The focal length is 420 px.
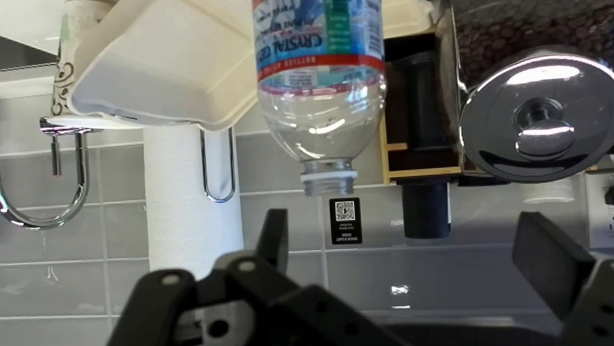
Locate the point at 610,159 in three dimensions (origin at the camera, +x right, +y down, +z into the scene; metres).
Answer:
(0.442, -0.019, 0.604)

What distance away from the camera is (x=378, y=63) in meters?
0.195

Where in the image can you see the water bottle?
(320, 85)

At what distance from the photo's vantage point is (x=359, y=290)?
2.227 feet

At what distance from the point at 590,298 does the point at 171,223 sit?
52.1 centimetres

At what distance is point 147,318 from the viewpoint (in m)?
0.094

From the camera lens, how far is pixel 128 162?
0.764 meters

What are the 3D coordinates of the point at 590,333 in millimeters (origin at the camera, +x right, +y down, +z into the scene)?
(56, 32, 81)

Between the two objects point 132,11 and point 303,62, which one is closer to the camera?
point 303,62

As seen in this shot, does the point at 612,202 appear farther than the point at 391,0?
Yes

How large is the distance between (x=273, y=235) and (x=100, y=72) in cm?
30.5

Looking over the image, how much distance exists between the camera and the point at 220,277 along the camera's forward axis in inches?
4.58

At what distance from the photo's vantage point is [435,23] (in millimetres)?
456

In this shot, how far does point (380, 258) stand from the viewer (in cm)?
67.1

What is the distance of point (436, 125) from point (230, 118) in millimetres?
264

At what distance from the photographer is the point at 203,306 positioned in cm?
11.1

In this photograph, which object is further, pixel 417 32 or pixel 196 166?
pixel 196 166

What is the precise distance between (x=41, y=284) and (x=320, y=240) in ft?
1.757
